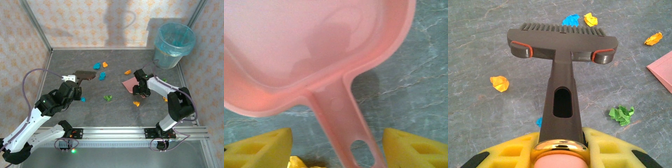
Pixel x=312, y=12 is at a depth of 10 centimeters.
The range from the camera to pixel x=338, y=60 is 11 centimeters.
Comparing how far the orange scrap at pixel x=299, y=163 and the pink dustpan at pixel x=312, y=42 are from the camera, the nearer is the pink dustpan.
